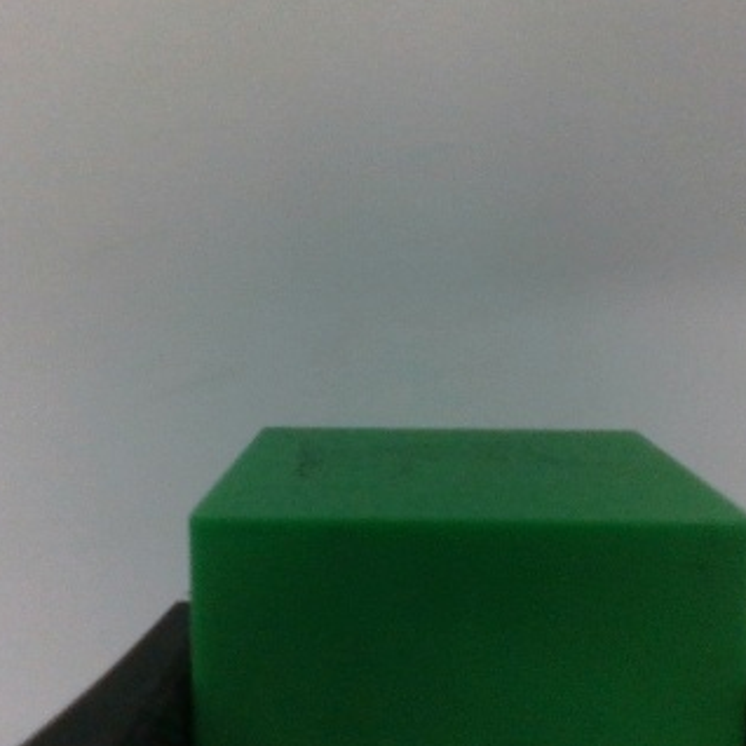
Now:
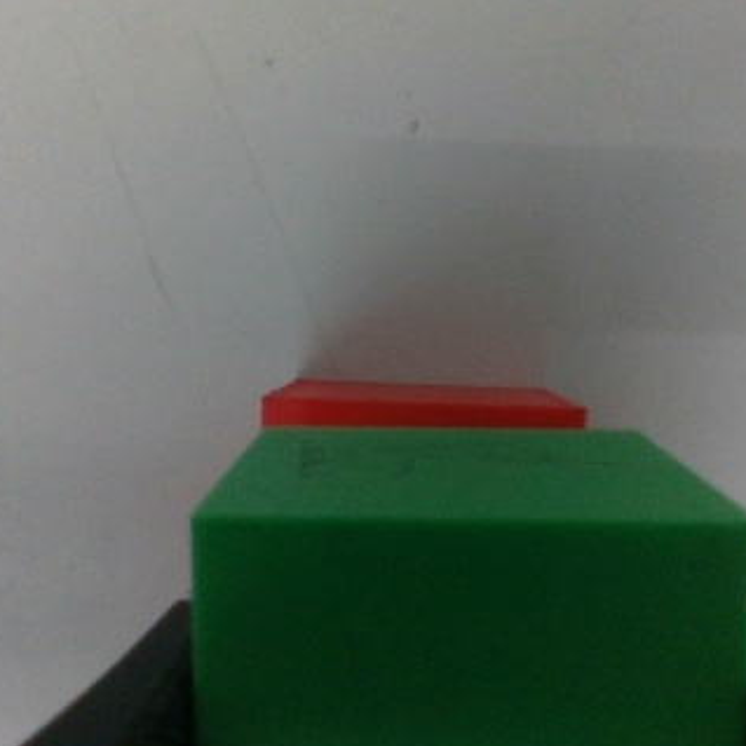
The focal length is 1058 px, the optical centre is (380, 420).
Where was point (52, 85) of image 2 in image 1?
out of view
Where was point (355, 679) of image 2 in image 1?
moved
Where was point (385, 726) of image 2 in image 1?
moved
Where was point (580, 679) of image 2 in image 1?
moved
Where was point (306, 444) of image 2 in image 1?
moved
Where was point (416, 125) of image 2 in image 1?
out of view
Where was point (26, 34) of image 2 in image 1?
out of view
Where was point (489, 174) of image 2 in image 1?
out of view
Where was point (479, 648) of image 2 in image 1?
moved
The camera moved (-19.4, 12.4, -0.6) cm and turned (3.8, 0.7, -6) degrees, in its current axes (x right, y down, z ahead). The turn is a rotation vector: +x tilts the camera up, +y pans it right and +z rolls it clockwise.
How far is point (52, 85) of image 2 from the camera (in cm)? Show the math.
In image 1: out of view, so can't triangulate
Depth ≈ 20.1 cm
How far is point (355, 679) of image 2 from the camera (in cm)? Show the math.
In image 1: it moved, so can't triangulate
Depth ≈ 9.7 cm
